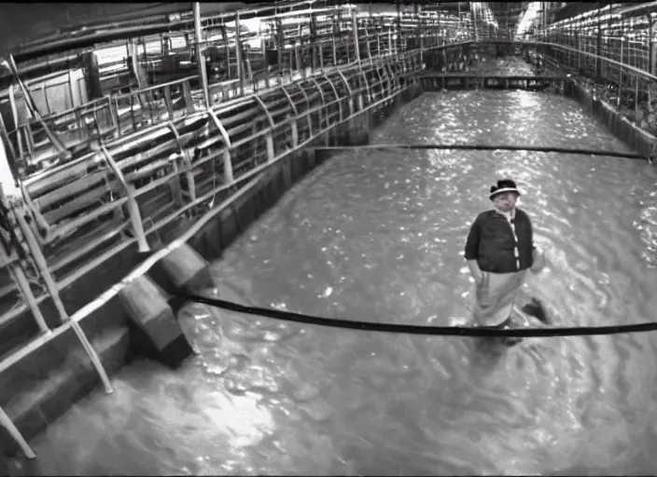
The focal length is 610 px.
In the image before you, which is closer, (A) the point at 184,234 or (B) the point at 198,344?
(B) the point at 198,344

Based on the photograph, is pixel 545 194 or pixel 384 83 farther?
pixel 384 83

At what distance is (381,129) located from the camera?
1323 cm

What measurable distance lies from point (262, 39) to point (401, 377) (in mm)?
7886

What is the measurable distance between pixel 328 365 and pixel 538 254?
175cm

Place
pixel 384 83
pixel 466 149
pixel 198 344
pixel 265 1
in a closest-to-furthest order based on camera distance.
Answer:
pixel 198 344, pixel 265 1, pixel 466 149, pixel 384 83

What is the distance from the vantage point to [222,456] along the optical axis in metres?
3.52

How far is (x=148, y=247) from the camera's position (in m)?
5.16

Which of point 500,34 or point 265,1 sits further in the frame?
point 500,34

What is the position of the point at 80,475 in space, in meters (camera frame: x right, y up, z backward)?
(-1.36, -1.30, -3.36)

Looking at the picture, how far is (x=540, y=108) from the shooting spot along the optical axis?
15445mm

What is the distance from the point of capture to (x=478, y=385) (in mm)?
4195

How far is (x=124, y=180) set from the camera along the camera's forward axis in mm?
4801

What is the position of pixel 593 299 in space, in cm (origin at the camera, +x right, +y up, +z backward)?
(226, -52, -525)

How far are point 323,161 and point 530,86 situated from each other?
1210cm

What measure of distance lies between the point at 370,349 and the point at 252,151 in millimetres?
4169

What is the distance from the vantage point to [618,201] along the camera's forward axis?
7.61 m

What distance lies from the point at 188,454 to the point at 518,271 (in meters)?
2.58

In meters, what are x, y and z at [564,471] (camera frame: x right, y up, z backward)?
(1.32, -1.31, -3.44)

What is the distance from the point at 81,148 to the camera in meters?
5.25

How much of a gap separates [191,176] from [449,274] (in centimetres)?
263

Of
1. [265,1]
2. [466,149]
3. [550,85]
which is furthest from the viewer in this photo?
[550,85]

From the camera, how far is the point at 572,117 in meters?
14.0
